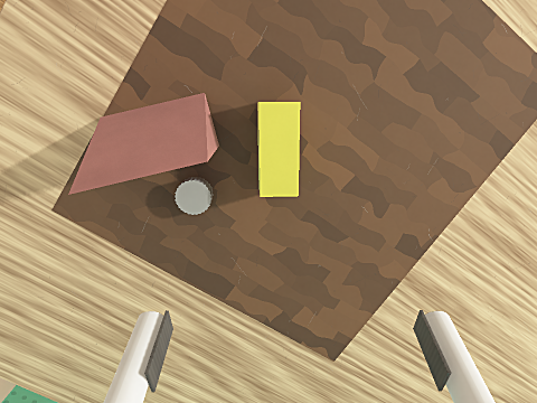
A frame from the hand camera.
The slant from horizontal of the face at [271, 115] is 0 degrees.
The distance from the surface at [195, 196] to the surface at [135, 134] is 0.070 m.
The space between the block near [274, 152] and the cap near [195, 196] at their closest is 0.042 m.
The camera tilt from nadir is 16 degrees.
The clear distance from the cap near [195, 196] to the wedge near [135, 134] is 0.021 m.
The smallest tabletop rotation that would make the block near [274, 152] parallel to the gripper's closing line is 90 degrees.
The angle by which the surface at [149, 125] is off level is 62 degrees.
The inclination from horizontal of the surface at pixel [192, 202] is 0 degrees.
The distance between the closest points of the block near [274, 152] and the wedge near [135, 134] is 0.034 m.
